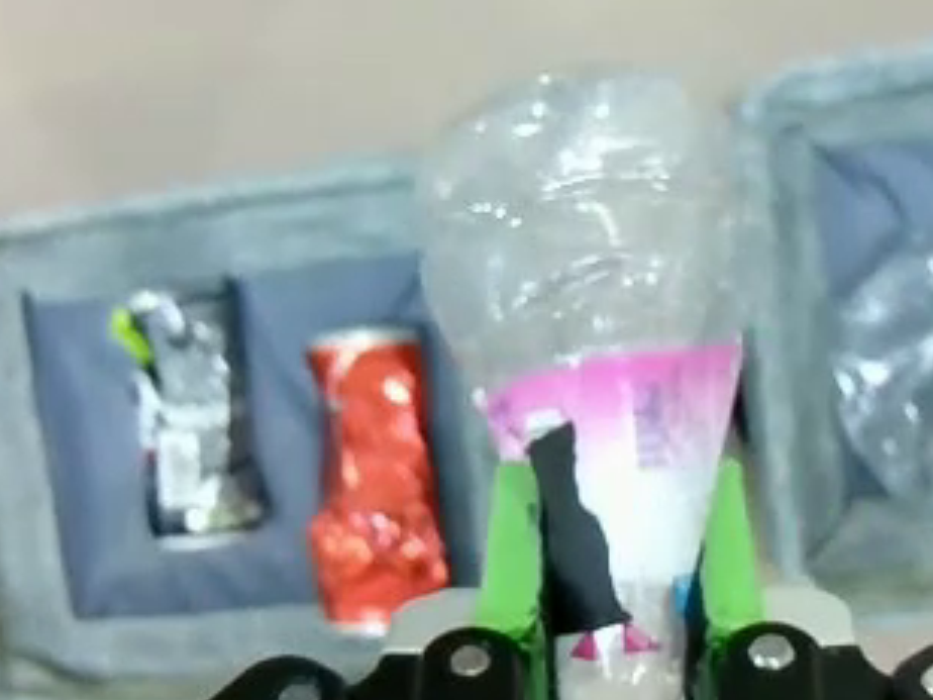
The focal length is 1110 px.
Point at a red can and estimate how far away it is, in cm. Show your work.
Position in the image: (371, 534)
Endpoints: (324, 484), (433, 471)
Size in the image = sqrt((433 - 324)**2 + (484 - 471)**2) = 110 px
True size ~ 4.6 cm
Distance from the camera = focal length * true size / size in the image = 1110 * 4.6 / 110 = 46.4 cm
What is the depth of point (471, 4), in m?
0.496
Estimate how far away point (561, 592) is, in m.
0.124
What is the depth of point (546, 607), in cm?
12.2
